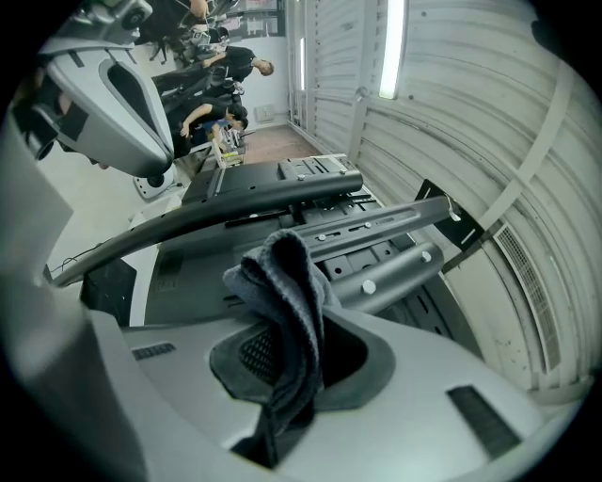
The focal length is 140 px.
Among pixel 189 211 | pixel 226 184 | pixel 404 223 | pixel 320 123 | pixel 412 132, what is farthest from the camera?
pixel 320 123

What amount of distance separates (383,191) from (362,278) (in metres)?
2.16

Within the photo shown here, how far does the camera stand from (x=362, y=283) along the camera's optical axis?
0.13m

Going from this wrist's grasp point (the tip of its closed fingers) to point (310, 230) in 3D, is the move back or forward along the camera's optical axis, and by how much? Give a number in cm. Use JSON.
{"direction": "forward", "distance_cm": 12.5}

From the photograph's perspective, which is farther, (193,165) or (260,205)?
(193,165)

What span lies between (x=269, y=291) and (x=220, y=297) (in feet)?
0.62

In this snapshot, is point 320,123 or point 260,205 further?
point 320,123

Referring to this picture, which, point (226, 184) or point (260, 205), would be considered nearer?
point (260, 205)

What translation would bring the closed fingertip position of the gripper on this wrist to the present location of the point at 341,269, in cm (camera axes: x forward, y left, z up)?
(8.4, -5.9, 0.7)

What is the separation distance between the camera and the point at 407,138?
3.927 feet

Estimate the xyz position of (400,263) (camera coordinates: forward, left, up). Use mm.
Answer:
(144, -110, -31)

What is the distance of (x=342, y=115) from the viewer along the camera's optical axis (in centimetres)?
209.8

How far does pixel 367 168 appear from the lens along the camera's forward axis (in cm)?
204.7

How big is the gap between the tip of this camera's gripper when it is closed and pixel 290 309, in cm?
3.9

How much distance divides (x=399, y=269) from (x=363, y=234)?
95 mm

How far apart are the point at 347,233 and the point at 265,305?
18.4 centimetres

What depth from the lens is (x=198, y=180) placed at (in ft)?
1.54

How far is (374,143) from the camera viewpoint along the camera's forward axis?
1.71 metres

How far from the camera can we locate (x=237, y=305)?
0.20 metres

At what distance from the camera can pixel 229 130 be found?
222.0cm

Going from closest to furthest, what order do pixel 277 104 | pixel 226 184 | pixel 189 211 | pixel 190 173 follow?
pixel 189 211 → pixel 226 184 → pixel 190 173 → pixel 277 104

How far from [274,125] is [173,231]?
561.0 cm

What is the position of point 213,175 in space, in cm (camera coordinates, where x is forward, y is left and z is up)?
(49.2, 36.5, 24.6)

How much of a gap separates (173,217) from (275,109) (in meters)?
5.48

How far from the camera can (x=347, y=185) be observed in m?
0.27

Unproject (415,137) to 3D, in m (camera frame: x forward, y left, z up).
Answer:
(1.104, -1.189, 1.057)

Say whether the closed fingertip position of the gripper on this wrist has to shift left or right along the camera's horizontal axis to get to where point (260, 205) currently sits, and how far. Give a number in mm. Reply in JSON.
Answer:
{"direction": "left", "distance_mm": 70}
